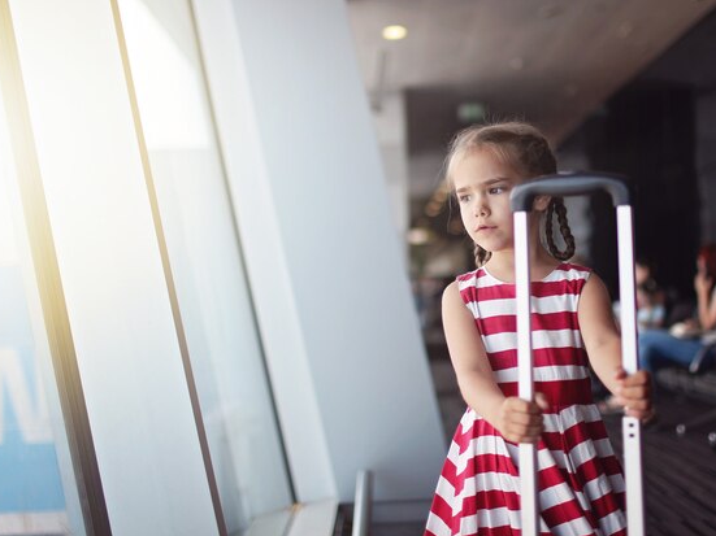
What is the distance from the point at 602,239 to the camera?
816 centimetres

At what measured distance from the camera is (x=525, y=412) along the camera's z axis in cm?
102

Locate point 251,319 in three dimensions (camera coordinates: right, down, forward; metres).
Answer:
(-0.47, 0.23, 2.86)

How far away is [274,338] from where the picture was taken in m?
2.82

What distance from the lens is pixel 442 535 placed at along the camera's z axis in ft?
4.23

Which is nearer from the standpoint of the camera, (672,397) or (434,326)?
(672,397)

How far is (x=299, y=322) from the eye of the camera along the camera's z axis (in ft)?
8.96

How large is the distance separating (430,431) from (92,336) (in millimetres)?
1754

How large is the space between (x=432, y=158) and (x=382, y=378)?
9504 mm

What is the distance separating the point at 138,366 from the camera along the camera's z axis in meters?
1.56

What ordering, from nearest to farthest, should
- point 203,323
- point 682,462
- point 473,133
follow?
point 473,133, point 203,323, point 682,462

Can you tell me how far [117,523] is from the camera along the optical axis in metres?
1.47

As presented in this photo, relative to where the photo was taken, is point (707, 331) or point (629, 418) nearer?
point (629, 418)

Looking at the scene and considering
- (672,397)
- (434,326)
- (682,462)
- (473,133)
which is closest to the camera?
(473,133)

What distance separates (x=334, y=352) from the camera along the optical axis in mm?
2760

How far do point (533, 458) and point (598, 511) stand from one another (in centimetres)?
26

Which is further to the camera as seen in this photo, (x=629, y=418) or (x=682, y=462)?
(x=682, y=462)

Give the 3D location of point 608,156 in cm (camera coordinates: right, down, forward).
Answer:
(303, -135, 779)

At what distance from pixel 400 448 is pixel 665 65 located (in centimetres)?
505

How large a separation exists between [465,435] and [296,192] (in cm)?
160

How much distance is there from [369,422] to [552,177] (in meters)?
1.99

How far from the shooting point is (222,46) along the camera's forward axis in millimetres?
2651

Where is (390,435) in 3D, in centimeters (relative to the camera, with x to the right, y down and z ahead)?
(14, 74, 285)
